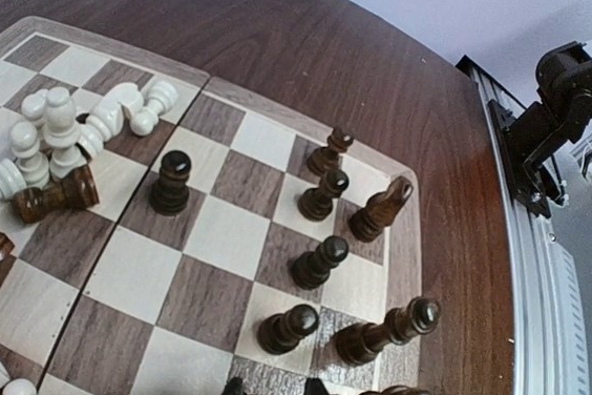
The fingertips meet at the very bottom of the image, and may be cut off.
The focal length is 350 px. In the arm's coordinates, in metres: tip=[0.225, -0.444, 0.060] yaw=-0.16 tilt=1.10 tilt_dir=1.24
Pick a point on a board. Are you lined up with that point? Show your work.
Board: pixel (120, 299)
Going straight down, the gripper lands at: (277, 393)
Error right in the picture ≈ -0.051 m
Error up in the picture ≈ 0.029 m
Picture right, in the arm's axes = (cos(yaw), sin(yaw)) = (cos(-0.16), sin(-0.16)) = (0.987, -0.159)
Picture up, in the arm's axes = (-sin(yaw), cos(yaw)) = (0.159, 0.987)
Move = error right × picture right + error up × picture up = -0.051 × (0.987, -0.159) + 0.029 × (0.159, 0.987) = (-0.046, 0.037) m
Target = tip + move = (0.225, -0.444) + (-0.046, 0.037) = (0.179, -0.407) m
Distance to move = √((-0.046)² + 0.037²) = 0.059 m
Lined up (within 0.02 m)? 0.059 ≥ 0.02, so no
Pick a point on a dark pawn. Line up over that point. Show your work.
Dark pawn: pixel (280, 333)
Going straight down, the gripper lands at: (277, 393)
Error right in the picture ≈ 0.005 m
Error up in the picture ≈ 0.022 m
Picture right, in the arm's axes = (cos(yaw), sin(yaw)) = (cos(-0.16), sin(-0.16)) = (0.987, -0.159)
Picture up, in the arm's axes = (-sin(yaw), cos(yaw)) = (0.159, 0.987)
Move = error right × picture right + error up × picture up = 0.005 × (0.987, -0.159) + 0.022 × (0.159, 0.987) = (0.008, 0.021) m
Target = tip + move = (0.225, -0.444) + (0.008, 0.021) = (0.233, -0.423) m
Distance to move = √(0.008² + 0.021²) = 0.022 m
Lined up already (within 0.02 m)? 0.022 ≥ 0.02, so no
